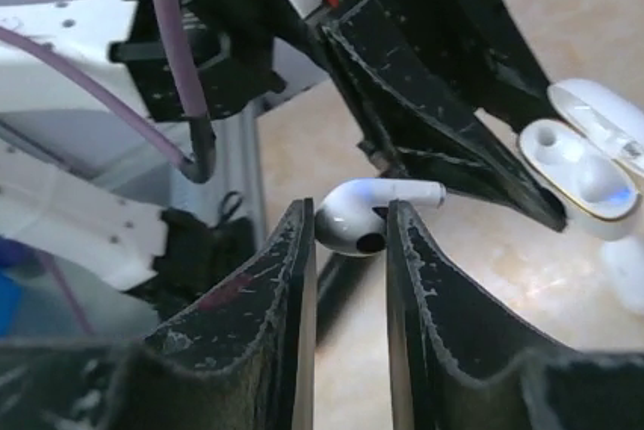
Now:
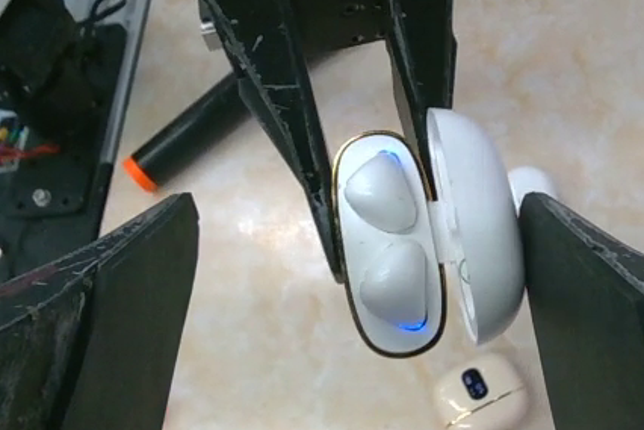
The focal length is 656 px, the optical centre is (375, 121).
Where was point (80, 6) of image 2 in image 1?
[209, 214]
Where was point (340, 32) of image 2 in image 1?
moved
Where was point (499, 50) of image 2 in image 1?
hidden
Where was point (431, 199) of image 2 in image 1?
moved
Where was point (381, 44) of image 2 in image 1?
hidden
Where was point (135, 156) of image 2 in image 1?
hidden
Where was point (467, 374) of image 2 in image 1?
out of view
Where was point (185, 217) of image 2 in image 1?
on the gripper
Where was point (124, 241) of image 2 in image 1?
on the gripper
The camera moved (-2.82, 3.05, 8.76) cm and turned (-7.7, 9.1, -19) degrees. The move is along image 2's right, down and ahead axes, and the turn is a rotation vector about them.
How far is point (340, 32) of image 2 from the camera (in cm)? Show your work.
In image 1: it moved, so can't triangulate
Depth by eye ≈ 20.1 cm
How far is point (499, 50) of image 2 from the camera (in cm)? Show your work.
In image 1: hidden, so can't triangulate
Depth by eye ≈ 54.9 cm
